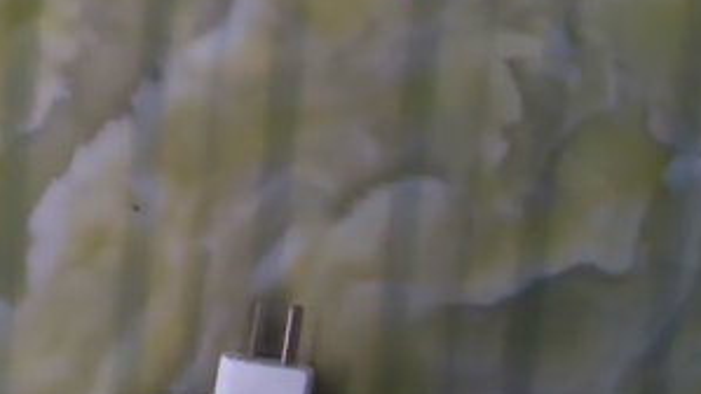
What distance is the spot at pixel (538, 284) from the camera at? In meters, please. 0.328 m
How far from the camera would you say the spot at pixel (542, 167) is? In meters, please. 0.327 m
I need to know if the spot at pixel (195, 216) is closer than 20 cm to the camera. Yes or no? no
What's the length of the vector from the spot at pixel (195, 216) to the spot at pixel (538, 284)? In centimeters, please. 10.6 cm
